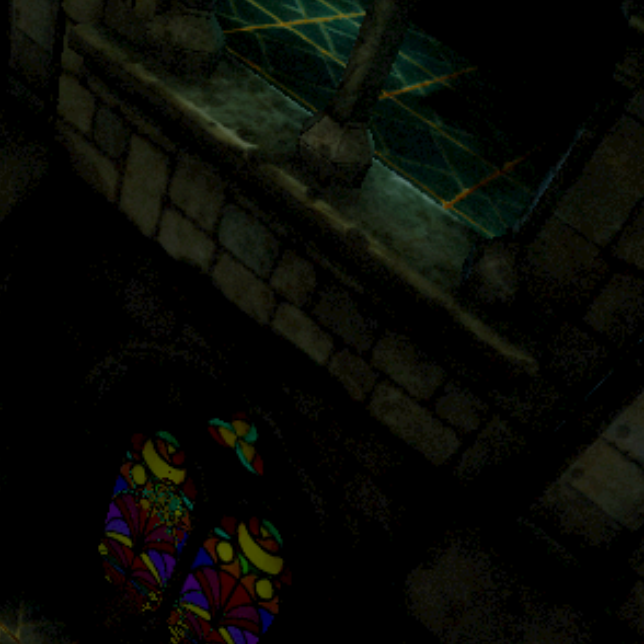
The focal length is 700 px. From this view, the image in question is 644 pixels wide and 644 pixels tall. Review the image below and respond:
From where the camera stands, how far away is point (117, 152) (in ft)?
12.7

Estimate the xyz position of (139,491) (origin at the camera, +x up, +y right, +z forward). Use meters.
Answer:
(-2.11, -2.24, 8.80)

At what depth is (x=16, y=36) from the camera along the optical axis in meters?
4.01

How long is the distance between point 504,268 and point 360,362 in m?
0.97

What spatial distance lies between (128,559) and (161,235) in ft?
15.7

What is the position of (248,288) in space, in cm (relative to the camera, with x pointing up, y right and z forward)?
(17, -37, 372)

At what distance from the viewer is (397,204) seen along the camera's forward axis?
3.26m

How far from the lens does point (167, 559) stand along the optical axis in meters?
8.29

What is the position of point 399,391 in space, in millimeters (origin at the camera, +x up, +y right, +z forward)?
(-340, 391, 3403)

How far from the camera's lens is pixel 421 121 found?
256 inches

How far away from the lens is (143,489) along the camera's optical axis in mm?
8847

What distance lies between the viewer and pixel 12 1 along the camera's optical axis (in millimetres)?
3916

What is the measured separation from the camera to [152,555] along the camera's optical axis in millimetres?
8274

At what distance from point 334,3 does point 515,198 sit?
355 centimetres

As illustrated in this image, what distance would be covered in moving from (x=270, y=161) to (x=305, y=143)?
7.0 inches

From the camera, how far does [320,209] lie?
3.02 m
